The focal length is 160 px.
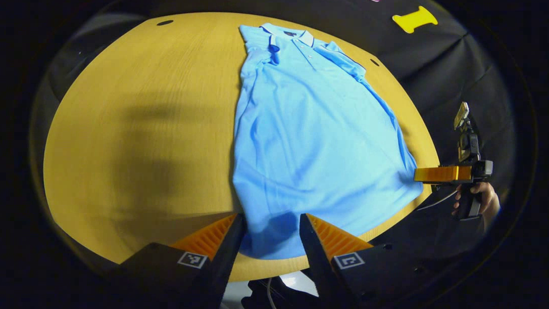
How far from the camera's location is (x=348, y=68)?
32.7cm

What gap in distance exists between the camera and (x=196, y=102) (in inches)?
6.74

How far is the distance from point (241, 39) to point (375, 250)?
417mm

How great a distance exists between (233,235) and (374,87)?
49.7cm

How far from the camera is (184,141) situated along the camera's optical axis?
0.490 ft

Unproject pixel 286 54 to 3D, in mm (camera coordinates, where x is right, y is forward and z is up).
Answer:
(23, 275, 229)

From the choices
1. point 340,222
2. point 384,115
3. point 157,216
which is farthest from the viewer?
point 384,115

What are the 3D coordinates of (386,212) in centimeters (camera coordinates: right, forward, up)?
(17.6, 19.8, -10.7)

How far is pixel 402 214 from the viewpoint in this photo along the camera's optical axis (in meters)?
0.225

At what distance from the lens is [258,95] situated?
0.196 meters

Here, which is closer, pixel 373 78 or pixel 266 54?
pixel 266 54

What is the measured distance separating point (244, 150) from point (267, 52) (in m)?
0.215

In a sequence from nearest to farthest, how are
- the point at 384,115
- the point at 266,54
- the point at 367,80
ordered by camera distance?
the point at 266,54
the point at 384,115
the point at 367,80

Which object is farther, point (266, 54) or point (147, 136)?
point (266, 54)

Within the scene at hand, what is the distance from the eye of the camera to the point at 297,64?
270mm

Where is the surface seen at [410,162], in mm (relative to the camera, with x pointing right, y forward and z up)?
(305, 271, -25)

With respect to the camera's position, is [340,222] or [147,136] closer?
[147,136]

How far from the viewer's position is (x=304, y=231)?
12.4 centimetres

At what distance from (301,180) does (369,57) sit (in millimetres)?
765

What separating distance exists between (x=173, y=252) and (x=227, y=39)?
15.32 inches

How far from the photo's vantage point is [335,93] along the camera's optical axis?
26.7 centimetres

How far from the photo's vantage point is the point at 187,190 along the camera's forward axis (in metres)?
0.133

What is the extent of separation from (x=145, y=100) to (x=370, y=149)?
34.3cm
